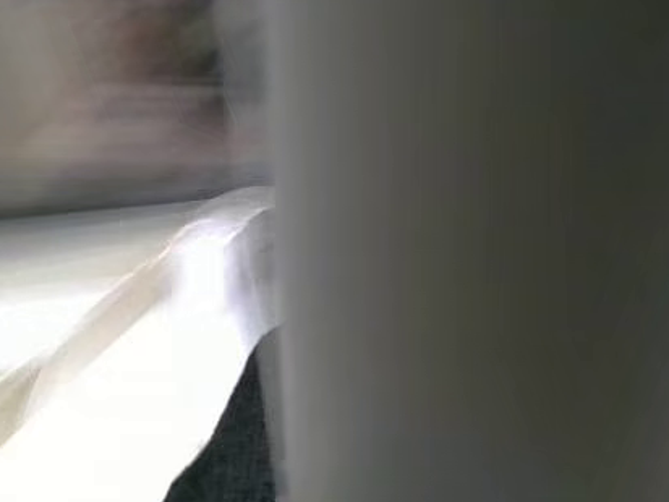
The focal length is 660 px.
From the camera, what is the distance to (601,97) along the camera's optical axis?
0.048 m

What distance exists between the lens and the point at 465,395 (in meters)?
0.055

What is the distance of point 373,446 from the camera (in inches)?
2.39

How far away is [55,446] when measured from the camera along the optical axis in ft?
1.181

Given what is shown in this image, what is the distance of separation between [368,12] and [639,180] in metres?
0.024

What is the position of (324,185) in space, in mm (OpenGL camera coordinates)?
(-1, 5, -55)

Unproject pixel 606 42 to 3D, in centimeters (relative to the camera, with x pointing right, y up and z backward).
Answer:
(2.0, 1.5, -4.7)

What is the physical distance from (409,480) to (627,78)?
0.129 feet

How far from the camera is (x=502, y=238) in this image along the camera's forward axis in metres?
0.051

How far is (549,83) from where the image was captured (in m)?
0.048

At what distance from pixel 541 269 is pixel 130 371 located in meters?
0.400

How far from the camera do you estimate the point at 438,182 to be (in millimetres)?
51

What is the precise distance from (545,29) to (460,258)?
1.8cm

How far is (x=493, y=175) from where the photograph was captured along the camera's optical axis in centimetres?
5.0

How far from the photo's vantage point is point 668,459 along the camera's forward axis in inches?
2.17

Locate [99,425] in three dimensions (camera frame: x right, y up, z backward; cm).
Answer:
(-13.1, -9.8, -37.2)

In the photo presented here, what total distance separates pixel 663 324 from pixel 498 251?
1.5 centimetres

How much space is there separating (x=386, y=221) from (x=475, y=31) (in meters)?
0.016
